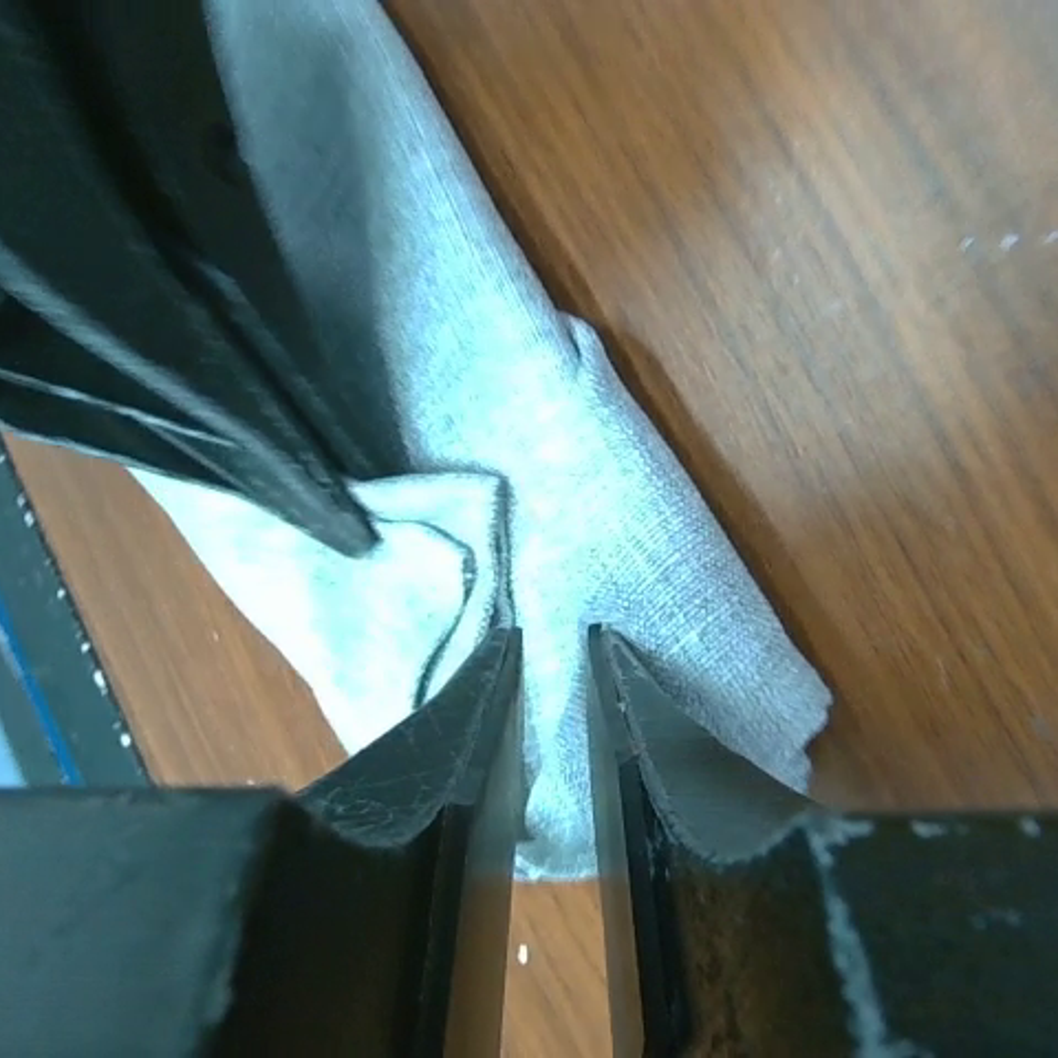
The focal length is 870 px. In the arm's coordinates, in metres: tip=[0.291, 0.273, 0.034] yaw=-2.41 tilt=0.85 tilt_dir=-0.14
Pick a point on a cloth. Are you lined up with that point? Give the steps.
Cloth: at (530, 501)
Where the gripper would land if lowered vertically: (624, 610)
Offset right in the picture ≈ -0.015 m
Offset up in the picture ≈ 0.021 m
Picture right, in the arm's axes = (cos(yaw), sin(yaw)) = (cos(-2.41), sin(-2.41)) = (-0.744, -0.668)
Picture up, in the arm's axes = (-sin(yaw), cos(yaw)) = (0.668, -0.744)
Move = offset right × picture right + offset up × picture up = -0.015 × (-0.744, -0.668) + 0.021 × (0.668, -0.744) = (0.025, -0.006) m
New position = tip + move = (0.291, 0.273) + (0.025, -0.006) = (0.316, 0.267) m
Distance to move = √(0.025² + (-0.006)²) = 0.026 m
Lined up (within 0.02 m)? 0.026 ≥ 0.02, so no
